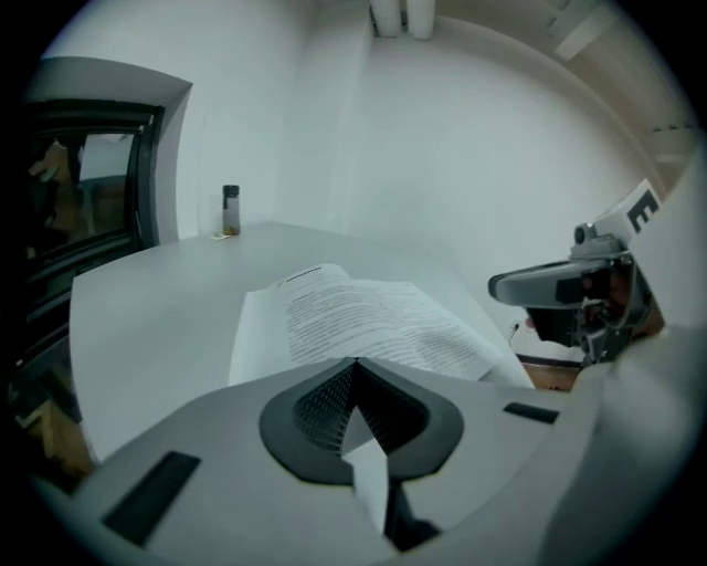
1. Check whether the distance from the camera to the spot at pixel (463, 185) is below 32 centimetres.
no
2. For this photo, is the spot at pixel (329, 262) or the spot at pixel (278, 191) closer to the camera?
the spot at pixel (329, 262)
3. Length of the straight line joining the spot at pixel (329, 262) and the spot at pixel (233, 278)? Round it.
roughly 24 centimetres
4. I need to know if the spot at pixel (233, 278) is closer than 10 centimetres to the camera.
no
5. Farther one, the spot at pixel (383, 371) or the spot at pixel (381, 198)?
the spot at pixel (381, 198)
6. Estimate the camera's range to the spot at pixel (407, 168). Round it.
It's about 75 centimetres away.
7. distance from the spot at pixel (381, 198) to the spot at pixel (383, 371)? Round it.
Looks like 89 centimetres.
